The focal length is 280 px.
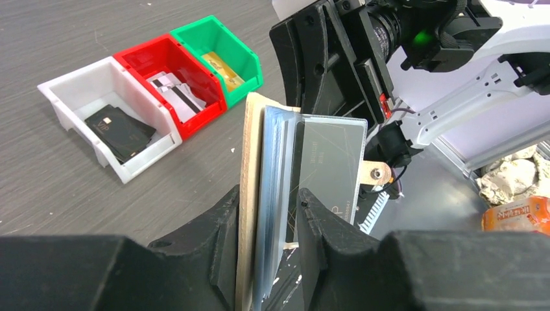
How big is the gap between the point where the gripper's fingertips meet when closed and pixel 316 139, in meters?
0.048

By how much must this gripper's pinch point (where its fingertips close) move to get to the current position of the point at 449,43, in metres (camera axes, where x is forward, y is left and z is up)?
(0.104, -0.162, 0.122)

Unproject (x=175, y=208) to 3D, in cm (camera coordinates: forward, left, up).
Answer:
(47.4, 16.8, -8.8)

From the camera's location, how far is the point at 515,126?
0.711 metres

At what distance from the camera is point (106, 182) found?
0.452 metres

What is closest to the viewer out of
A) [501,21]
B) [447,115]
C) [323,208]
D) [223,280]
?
[223,280]

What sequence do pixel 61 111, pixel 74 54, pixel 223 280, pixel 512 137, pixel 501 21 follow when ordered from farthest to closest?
pixel 512 137, pixel 74 54, pixel 61 111, pixel 501 21, pixel 223 280

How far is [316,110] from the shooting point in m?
0.201

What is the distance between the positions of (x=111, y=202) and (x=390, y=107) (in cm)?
43.0

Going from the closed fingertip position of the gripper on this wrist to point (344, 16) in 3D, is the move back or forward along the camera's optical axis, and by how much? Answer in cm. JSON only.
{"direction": "forward", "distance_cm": 4.4}

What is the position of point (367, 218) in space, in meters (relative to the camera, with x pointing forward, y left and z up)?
(0.613, -0.203, -0.133)

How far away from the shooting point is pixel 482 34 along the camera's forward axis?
10.30 inches

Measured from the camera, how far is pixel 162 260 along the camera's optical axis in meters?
0.044

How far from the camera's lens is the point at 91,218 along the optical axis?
0.422 metres

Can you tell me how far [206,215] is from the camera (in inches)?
3.93

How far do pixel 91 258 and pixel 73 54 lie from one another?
64.9cm

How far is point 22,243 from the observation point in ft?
0.110

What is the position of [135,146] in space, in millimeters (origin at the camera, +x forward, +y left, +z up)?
(488, 243, 19)

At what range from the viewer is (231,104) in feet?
1.908

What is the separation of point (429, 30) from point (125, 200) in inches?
18.50

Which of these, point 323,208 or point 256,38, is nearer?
point 323,208

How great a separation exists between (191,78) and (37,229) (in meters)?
0.355

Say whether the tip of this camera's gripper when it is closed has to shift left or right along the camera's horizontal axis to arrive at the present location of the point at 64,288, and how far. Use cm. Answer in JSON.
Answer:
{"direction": "left", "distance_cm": 2.0}

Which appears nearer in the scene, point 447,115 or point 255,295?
point 255,295

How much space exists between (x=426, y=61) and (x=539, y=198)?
624 mm

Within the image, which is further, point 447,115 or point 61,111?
point 447,115

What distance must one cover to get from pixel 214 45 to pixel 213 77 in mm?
159
